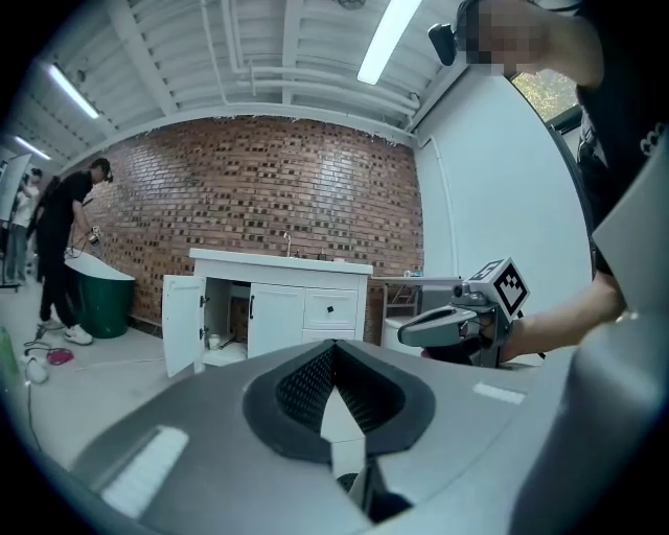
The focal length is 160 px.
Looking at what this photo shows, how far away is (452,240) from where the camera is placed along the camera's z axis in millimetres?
1206

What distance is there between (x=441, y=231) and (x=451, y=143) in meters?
0.94

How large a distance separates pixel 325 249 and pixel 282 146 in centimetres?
116.3

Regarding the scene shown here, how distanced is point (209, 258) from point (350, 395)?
0.91 m

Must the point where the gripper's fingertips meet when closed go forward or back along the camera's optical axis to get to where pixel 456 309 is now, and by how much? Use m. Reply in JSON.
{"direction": "forward", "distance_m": 0.087}

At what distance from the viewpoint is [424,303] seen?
1485 millimetres

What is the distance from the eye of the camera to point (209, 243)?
1138 millimetres

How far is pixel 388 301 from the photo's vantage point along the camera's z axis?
1339 millimetres

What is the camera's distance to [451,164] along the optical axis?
1.19 m

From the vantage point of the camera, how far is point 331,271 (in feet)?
2.77

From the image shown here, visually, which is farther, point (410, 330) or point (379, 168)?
point (379, 168)

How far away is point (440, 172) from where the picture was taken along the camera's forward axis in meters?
1.32

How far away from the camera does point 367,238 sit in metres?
1.46

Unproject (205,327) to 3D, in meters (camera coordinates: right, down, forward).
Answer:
(-0.741, 0.354, 0.715)

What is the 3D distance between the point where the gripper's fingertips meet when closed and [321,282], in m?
0.74

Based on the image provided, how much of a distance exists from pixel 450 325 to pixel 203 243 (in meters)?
1.62

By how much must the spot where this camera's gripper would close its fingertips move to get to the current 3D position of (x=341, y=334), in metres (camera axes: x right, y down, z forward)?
(0.024, 0.337, 0.733)

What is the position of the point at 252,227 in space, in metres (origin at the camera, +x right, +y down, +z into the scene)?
(-0.706, -0.327, 1.233)

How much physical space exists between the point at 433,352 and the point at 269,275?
2.558 ft

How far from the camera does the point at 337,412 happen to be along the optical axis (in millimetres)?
432

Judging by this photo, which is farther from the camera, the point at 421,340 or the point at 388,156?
the point at 388,156

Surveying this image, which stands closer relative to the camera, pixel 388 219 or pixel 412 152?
pixel 388 219

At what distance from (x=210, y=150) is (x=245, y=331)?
6.005 feet

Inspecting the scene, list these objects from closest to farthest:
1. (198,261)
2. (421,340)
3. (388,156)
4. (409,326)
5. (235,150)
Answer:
(421,340)
(409,326)
(198,261)
(235,150)
(388,156)

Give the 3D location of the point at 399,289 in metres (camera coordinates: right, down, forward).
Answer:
(0.567, 0.216, 1.327)

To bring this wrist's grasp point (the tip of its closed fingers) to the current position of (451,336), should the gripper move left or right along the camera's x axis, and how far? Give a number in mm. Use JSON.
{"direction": "right", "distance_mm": 137}

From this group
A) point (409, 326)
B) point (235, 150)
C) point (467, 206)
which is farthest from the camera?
point (235, 150)
